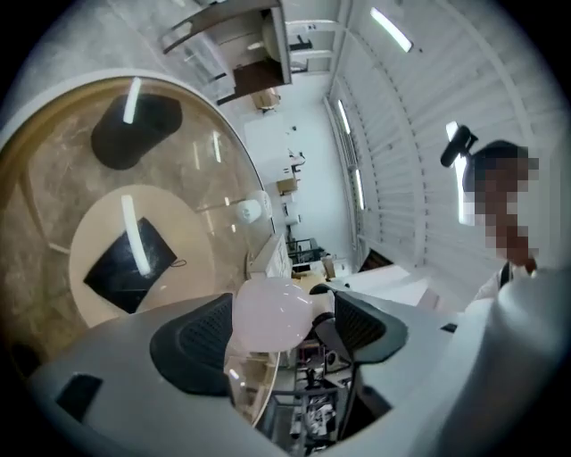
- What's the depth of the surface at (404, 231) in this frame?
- about 2.6m
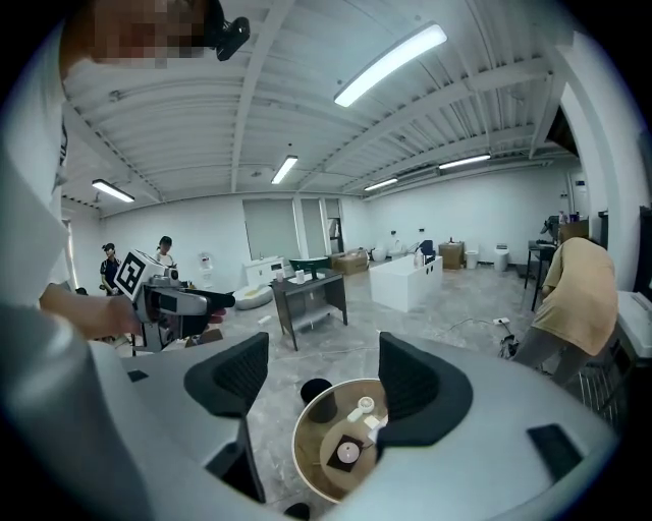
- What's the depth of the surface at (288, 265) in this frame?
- about 4.6m
